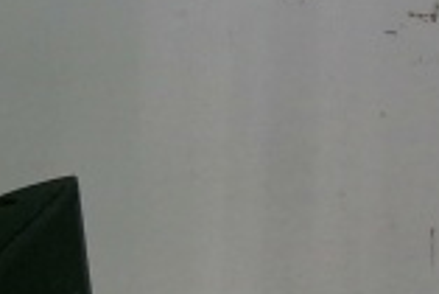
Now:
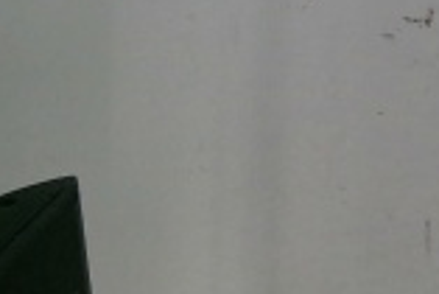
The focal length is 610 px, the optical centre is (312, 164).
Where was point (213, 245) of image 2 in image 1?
[205, 254]
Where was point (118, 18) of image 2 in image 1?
[106, 16]
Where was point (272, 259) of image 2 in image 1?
[267, 269]
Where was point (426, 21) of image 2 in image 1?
[432, 15]
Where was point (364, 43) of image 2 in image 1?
[366, 40]
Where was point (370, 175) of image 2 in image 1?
[371, 180]
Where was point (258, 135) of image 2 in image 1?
[253, 139]
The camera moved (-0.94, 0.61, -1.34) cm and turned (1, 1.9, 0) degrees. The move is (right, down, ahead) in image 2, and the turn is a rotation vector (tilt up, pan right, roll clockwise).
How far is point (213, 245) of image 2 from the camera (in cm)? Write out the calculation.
Same point in image 1: (205, 254)
Lens distortion: small
With the camera's turn undone = (205, 254) rotated by (-1, -1.9, 0) degrees = (184, 266)
Parallax in x = 184 - 213 = -29 px
Pixels from centre = 184 - 312 = -128 px
Depth = (focal length * move right - pixels from centre * move ahead) / parallax = (610 * (-0.94) - (-128) * (-1.34)) / (-29) = (-573.4 - 171.52) / (-29) = -744.92 / (-29) = 25.7 cm
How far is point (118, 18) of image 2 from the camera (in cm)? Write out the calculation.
Same point in image 1: (106, 16)
Lens distortion: small
With the camera's turn undone = (106, 16) rotated by (-1, -1.9, 0) degrees = (84, 26)
Parallax in x = 84 - 118 = -34 px
Pixels from centre = 84 - 312 = -228 px
Depth = (focal length * move right - pixels from centre * move ahead) / parallax = (610 * (-0.94) - (-228) * (-1.34)) / (-34) = (-573.4 - 305.52) / (-34) = -878.92 / (-34) = 25.9 cm
